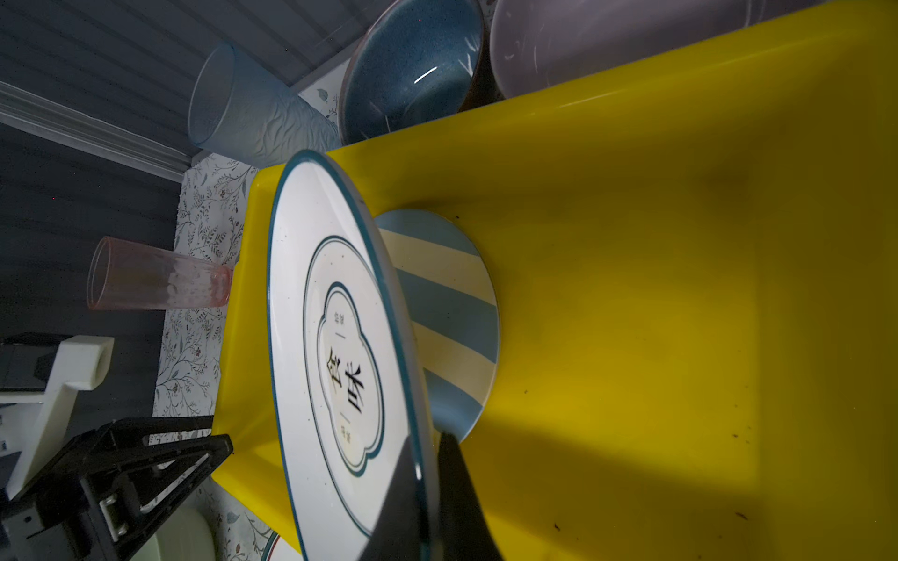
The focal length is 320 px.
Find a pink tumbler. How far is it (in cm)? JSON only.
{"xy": [138, 277], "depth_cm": 38.2}
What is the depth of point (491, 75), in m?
0.22
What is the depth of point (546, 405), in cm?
21.0
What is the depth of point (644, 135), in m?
0.15
